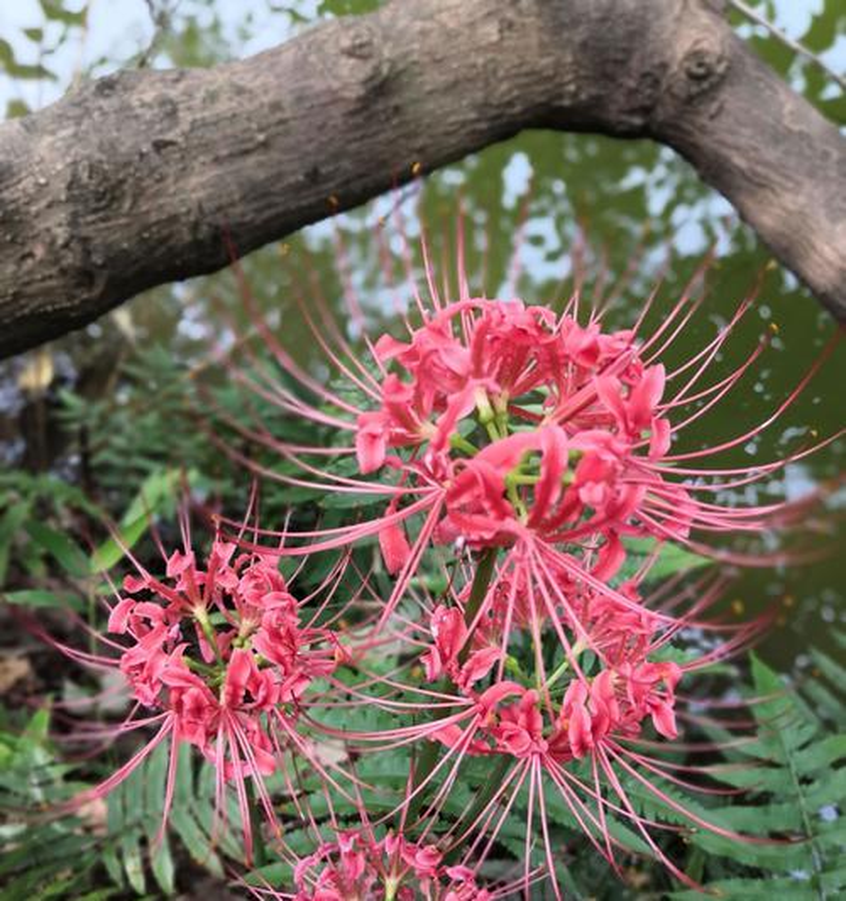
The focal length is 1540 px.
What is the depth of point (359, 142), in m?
0.741
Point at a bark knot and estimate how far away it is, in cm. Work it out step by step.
Location: (703, 70)
Edge pixels: (687, 97), (714, 48)
Apparent size = √((714 - 687)² + (97 - 48)²) = 56 px
Real size ≈ 2.8 cm
Depth = focal length × real size / apparent size = 1540 × 2.8 / 56 = 77.0 cm
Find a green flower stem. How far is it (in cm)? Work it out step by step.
Location: (477, 594)
Edge pixels: (459, 661), (491, 548)
Apparent size = √((491 - 459)² + (661 - 548)²) = 117 px
Real size ≈ 3.6 cm
Depth = focal length × real size / apparent size = 1540 × 3.6 / 117 = 47.4 cm
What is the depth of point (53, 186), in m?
0.676
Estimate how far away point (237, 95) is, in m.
0.718
